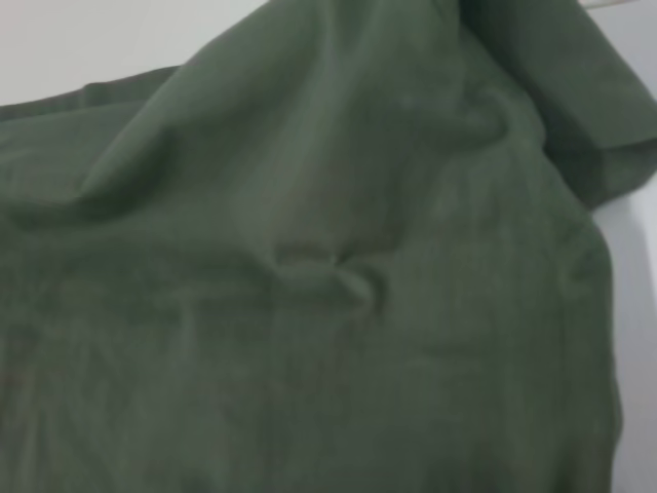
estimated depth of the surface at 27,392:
28.1 cm
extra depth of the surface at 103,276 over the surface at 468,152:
8.6 cm
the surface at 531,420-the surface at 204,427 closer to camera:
the surface at 531,420
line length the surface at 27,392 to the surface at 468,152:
21.9 cm
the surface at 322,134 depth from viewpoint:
20.9 cm
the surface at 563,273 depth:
20.9 cm
